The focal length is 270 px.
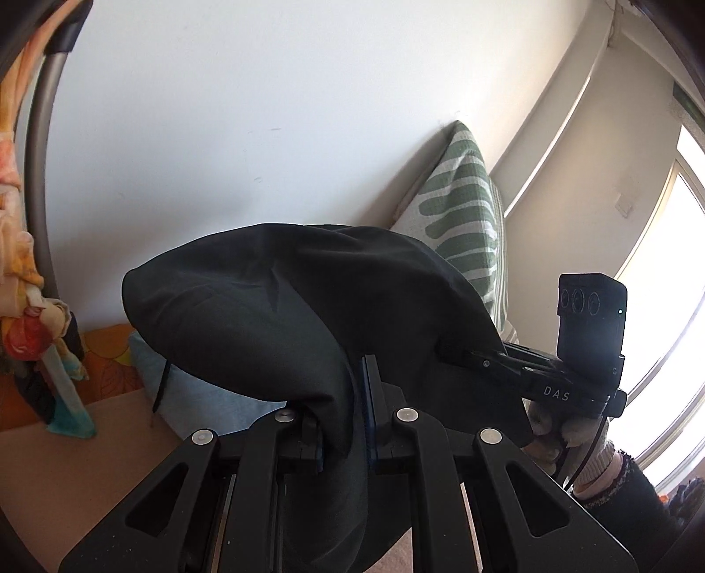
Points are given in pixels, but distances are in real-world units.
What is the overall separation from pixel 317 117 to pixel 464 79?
0.330 metres

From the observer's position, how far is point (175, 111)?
0.493ft

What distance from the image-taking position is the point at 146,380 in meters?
0.182

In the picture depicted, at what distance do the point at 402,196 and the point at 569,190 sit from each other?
3.299ft

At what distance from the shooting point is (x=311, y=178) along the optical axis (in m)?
0.330

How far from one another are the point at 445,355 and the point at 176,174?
27.2 centimetres

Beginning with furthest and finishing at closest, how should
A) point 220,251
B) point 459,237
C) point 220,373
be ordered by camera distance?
point 459,237 > point 220,251 > point 220,373

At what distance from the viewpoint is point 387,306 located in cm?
17.1

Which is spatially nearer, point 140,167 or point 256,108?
point 140,167

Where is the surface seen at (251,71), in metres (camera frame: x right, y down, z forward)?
(-0.085, -0.197, 0.168)

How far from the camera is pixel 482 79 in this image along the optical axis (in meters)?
0.376

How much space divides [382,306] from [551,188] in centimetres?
129.0

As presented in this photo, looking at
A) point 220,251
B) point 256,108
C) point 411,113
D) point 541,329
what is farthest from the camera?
point 541,329

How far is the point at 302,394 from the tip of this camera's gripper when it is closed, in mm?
45

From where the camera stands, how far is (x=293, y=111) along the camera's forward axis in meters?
0.233

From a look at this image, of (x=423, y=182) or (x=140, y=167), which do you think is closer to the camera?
(x=140, y=167)

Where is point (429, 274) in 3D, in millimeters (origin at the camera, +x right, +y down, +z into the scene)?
(54, -13, 176)

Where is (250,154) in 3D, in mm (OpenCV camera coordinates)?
(-101, -144, 240)

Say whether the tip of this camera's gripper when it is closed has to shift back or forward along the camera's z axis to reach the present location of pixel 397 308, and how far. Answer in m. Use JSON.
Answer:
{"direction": "forward", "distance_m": 0.042}

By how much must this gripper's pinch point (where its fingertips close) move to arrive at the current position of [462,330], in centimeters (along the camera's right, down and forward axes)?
(7.9, -1.0, 4.4)

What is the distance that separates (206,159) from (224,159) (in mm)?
19

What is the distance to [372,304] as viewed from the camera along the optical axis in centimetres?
16.7

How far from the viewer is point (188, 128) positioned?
171 mm

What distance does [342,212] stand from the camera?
0.433m

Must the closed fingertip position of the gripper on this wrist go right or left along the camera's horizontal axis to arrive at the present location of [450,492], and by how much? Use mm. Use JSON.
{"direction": "right", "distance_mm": 22}

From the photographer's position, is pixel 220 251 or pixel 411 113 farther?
pixel 411 113

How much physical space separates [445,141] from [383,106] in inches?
9.26
